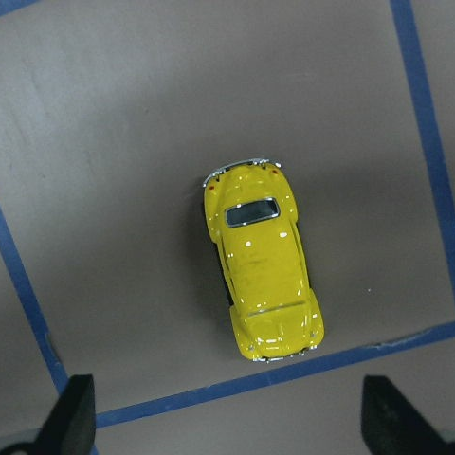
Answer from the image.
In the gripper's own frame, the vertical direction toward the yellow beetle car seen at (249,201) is up.
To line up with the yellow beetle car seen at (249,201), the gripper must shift right.
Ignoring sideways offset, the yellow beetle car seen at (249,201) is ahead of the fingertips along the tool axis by 6.2cm.
